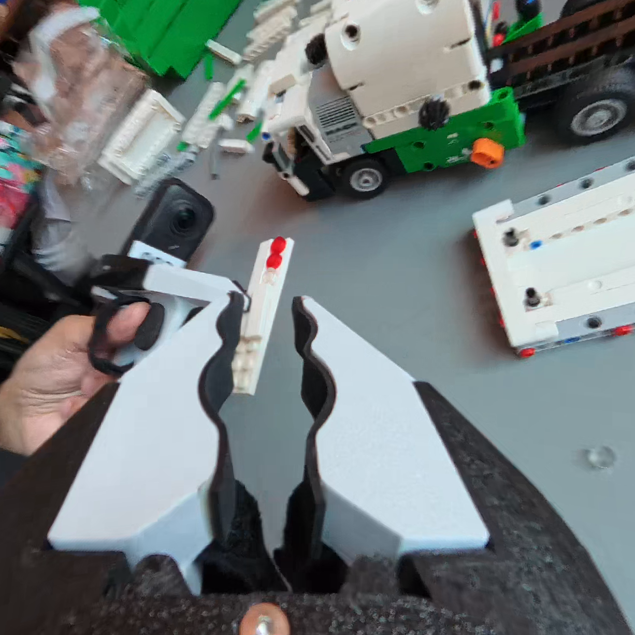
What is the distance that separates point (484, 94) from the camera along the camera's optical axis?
7.76 inches

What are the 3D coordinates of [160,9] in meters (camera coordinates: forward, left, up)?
(0.450, 0.172, 0.324)

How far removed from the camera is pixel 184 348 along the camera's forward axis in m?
0.10

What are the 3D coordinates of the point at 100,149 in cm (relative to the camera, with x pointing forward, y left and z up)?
(53.4, 29.0, 21.7)

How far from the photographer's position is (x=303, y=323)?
0.12 metres

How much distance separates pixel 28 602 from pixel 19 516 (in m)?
0.01

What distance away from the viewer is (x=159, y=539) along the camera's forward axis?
60 millimetres

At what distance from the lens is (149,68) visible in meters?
0.48

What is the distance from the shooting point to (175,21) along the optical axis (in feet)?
1.52

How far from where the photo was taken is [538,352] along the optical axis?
189mm

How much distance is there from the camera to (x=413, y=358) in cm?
21.7

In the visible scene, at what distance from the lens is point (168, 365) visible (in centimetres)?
9.6

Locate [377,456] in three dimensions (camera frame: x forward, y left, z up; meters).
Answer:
(0.077, -0.010, -0.026)
